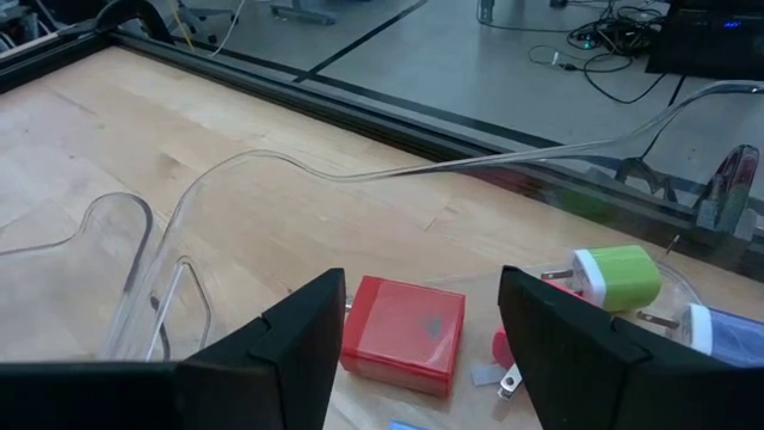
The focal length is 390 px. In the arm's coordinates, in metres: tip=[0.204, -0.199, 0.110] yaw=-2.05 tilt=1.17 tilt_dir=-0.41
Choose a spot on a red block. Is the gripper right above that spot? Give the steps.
Red block: at (401, 332)
Where the gripper would land: (439, 419)
Offset right in the image ≈ -0.013 m
Offset up in the image ≈ 0.030 m
Image right, in the arm's axes = (cos(yaw), sin(yaw)) = (cos(-2.05), sin(-2.05)) = (-0.461, -0.887)
Image up, in the arm's axes = (-sin(yaw), cos(yaw)) = (0.887, -0.461)
Move = offset right × image right + offset up × image up = -0.013 × (-0.461, -0.887) + 0.030 × (0.887, -0.461) = (0.033, -0.002) m
Target = tip + move = (0.204, -0.199) + (0.033, -0.002) = (0.237, -0.201) m
Length of the move = √(0.033² + (-0.002)²) = 0.033 m
Lined up (within 0.02 m)? 0.033 ≥ 0.02, so no
